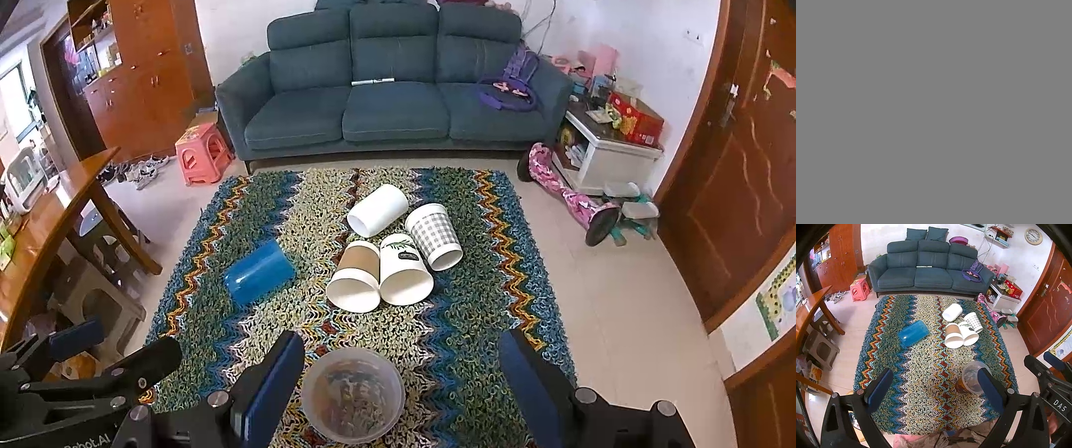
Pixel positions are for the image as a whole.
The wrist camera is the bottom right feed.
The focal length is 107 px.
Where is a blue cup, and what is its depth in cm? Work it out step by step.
Location: (913, 333)
Opposite edges: (900, 341), (926, 326)
Size in the image = sqrt((926 - 900)**2 + (341 - 326)**2) = 30 px
True size ~ 10.5 cm
Depth = focal length * true size / size in the image = 107 * 10.5 / 30 = 37.5 cm
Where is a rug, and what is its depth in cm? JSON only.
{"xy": [927, 362], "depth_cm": 36.1}
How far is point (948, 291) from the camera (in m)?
1.50
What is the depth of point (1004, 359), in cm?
40.5
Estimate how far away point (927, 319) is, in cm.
47.4
